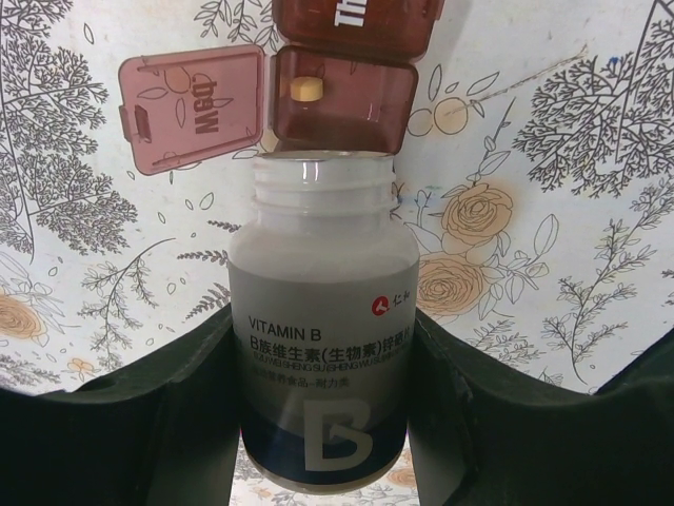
> how far away is the spot at pixel 484,102 from the spot at pixel 68,349
Give it in cm.
25.9 cm.
> So how far away from us is the spot at pixel 78,374 in this picture (cm)?
26.6 cm.
> closer one? the spot at pixel 24,241 / the spot at pixel 196,94
The spot at pixel 196,94.
> Quick one: the spot at pixel 479,263 nearer the lens than the spot at pixel 484,102? (Y/N)
N.
> the camera and the spot at pixel 359,144 more than 26 cm apart? (Y/N)
N.
